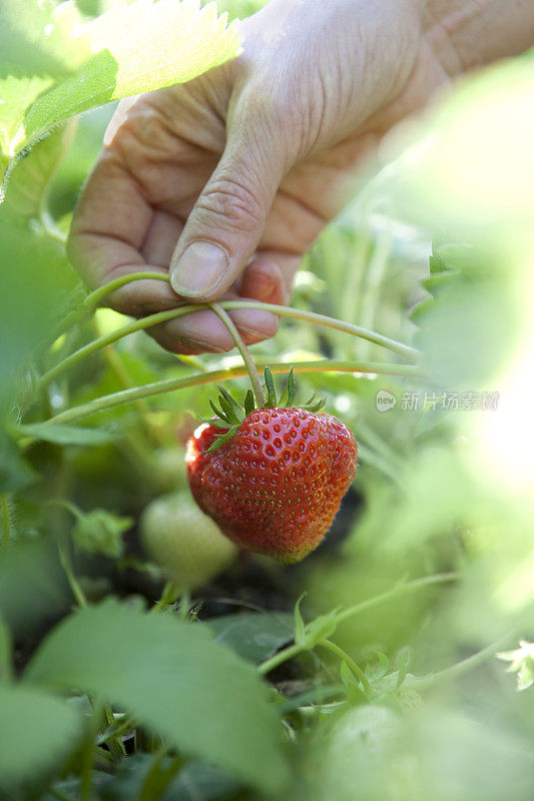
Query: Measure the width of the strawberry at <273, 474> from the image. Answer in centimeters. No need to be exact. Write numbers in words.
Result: Four centimetres
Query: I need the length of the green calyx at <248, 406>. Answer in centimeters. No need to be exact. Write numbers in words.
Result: Three centimetres
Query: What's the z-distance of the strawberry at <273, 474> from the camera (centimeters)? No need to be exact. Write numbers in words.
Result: Twenty-five centimetres
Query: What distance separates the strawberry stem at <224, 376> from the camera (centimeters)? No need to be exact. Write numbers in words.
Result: Twenty-eight centimetres
